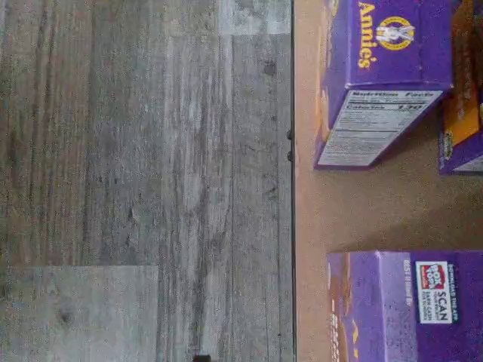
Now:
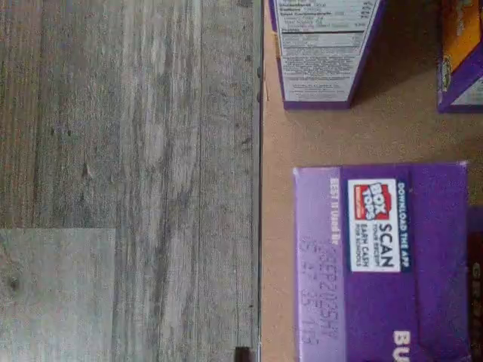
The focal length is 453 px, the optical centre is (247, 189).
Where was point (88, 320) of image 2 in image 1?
[133, 349]
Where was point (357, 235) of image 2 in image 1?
[423, 299]
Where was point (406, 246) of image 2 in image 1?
[455, 306]
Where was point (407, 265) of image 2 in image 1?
[456, 319]
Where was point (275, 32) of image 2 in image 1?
[330, 129]
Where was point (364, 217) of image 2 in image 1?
[428, 287]
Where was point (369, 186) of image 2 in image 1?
[430, 266]
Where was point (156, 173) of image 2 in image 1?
[194, 217]
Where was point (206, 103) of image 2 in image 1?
[237, 156]
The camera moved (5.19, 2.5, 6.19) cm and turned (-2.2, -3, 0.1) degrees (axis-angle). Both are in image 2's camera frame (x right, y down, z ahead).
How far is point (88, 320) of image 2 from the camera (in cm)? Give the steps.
Same point in image 1: (133, 349)
Lens distortion: small
With the camera's turn undone = (133, 349) rotated by (2.2, 3, -0.1) degrees = (159, 328)
Disparity in x = 159 − 88 = 71 px
Pixels from centre = 159 − 247 = -88 px
Depth = (focal length × move right − pixels from centre × move ahead) / disparity = (453 × 5.19 − (-88) × 6.19) / 71 = (2351.07 − (-544.72)) / 71 = 2895.79 / 71 = 40.8 cm
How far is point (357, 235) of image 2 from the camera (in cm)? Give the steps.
Same point in image 1: (423, 299)
Lens distortion: small
With the camera's turn undone = (423, 299) rotated by (2.2, 3, -0.1) degrees = (449, 283)
Disparity in x = 449 − 357 = 92 px
Pixels from centre = 449 − 247 = 202 px
Depth = (focal length × move right − pixels from centre × move ahead) / disparity = (453 × 5.19 − 202 × 6.19) / 92 = (2351.07 − 1250.38) / 92 = 1100.69 / 92 = 12.0 cm
